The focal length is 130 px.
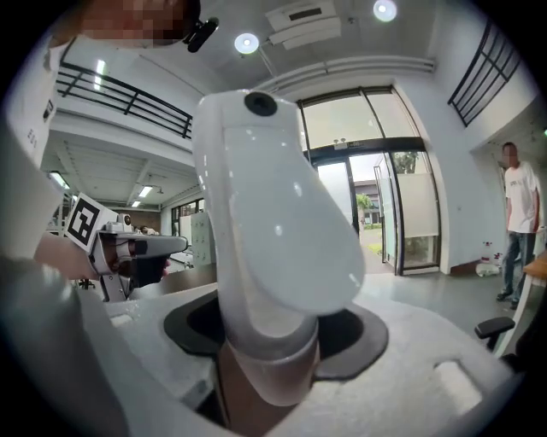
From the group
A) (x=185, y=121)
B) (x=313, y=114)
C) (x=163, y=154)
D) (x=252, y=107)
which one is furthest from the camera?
(x=313, y=114)

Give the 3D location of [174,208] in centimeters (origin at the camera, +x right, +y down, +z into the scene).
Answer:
(-459.9, -53.7, 513.7)

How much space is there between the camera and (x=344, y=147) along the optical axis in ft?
7.322

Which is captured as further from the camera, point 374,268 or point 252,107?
point 374,268

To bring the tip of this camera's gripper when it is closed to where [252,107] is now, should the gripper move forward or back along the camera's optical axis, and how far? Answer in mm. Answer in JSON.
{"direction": "back", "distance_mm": 21}

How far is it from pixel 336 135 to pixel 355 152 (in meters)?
0.607

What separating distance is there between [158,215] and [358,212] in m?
7.921

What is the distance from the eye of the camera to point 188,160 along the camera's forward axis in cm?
206.5

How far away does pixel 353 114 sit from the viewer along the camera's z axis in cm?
218.5

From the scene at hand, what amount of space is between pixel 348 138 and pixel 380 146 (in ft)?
2.249

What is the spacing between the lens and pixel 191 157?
2123 millimetres

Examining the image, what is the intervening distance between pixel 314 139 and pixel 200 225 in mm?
3514

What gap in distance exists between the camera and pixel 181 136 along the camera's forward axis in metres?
2.055

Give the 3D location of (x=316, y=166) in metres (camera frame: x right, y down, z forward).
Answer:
(0.900, -1.139, 2.577)

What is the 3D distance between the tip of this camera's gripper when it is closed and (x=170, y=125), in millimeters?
3311

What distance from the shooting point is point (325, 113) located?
8.109ft

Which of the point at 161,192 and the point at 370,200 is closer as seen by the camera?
the point at 370,200

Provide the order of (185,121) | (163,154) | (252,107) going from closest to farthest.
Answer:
(252,107), (163,154), (185,121)

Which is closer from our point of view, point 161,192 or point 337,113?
point 337,113

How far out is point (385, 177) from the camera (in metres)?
2.065

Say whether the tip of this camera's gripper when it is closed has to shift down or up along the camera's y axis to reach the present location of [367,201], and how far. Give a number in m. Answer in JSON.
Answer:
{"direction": "up", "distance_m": 0.450}

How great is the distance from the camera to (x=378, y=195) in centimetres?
238.0

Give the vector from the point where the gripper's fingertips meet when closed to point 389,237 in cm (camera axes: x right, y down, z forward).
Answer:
(242.5, 31.5, 208.9)

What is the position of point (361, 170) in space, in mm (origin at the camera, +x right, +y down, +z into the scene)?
(1797, -1038, 2303)

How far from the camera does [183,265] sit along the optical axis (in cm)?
391.3

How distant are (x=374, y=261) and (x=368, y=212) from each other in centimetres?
109.0

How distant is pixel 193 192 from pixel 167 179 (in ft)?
3.364
